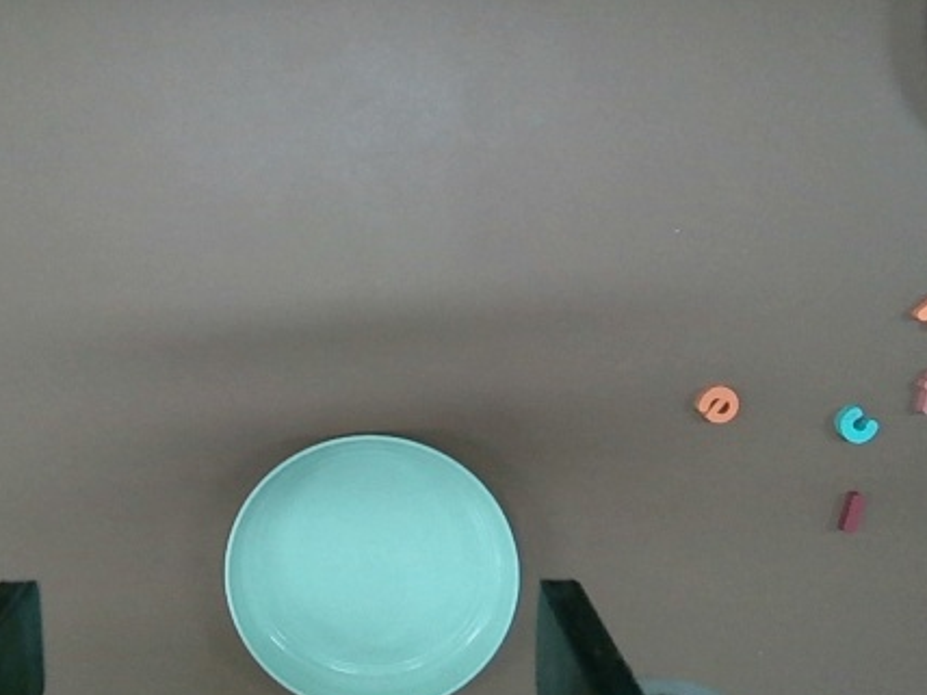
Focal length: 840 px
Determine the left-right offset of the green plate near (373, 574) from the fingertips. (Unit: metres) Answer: 0.030m to the right.
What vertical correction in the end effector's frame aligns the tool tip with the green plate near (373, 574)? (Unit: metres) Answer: 0.177m down.
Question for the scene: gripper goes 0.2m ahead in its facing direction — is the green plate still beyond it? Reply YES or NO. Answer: YES.
